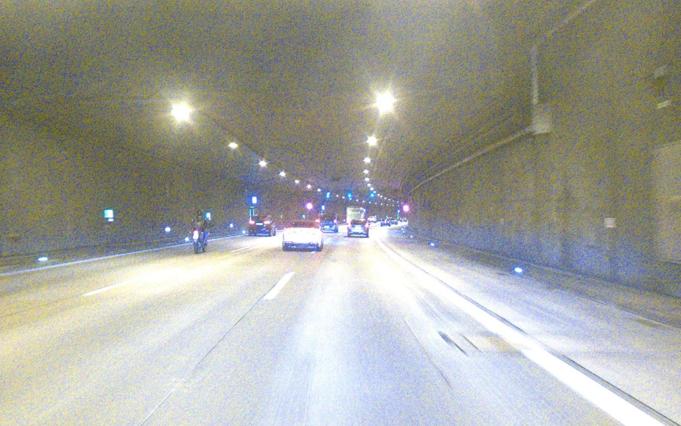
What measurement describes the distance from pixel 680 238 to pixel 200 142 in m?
25.6

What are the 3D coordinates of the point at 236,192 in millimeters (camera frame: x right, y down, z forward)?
(-9186, -1715, 63957)

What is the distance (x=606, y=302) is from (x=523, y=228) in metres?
10.3

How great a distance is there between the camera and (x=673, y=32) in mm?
12779

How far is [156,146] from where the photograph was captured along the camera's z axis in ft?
116

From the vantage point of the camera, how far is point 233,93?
21453 mm

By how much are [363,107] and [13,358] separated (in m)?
18.1

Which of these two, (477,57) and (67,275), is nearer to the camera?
(67,275)

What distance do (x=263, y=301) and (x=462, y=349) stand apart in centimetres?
549

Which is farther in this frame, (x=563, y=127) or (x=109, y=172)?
(x=109, y=172)

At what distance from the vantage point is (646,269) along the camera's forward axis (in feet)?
46.1

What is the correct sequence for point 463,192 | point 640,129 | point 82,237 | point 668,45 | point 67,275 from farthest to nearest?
point 463,192, point 82,237, point 67,275, point 640,129, point 668,45

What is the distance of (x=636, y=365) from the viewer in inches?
297

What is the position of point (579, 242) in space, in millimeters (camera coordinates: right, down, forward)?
(6046, 708, 18060)

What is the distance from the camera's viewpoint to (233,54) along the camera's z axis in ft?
70.3

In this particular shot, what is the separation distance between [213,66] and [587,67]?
34.9 feet

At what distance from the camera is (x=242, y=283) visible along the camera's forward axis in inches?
661

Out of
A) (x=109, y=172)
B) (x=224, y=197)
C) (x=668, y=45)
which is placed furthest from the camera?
(x=224, y=197)

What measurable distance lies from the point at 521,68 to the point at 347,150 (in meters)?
19.3

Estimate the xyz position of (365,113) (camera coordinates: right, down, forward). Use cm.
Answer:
(90, -342, 2577)

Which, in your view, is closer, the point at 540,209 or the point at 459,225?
the point at 540,209

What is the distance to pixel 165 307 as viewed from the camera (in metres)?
12.2

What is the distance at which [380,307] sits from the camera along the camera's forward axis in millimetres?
12473
